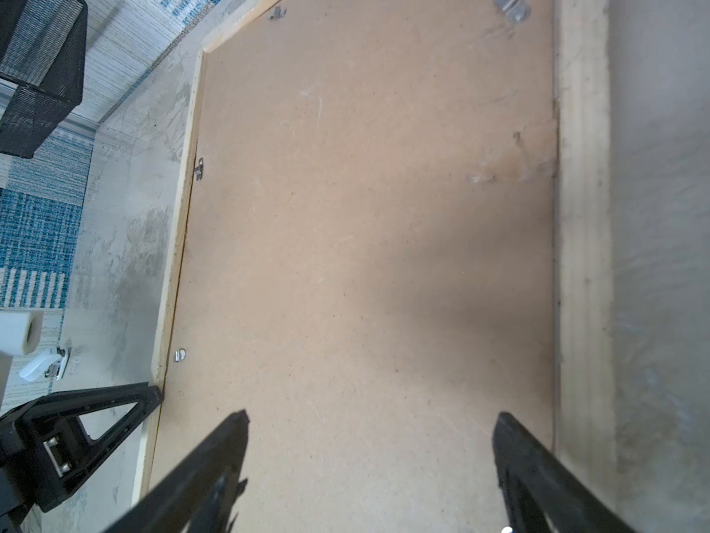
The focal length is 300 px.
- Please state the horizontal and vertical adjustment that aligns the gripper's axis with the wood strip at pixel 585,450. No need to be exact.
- right by 0.08 metres, then down by 0.02 metres
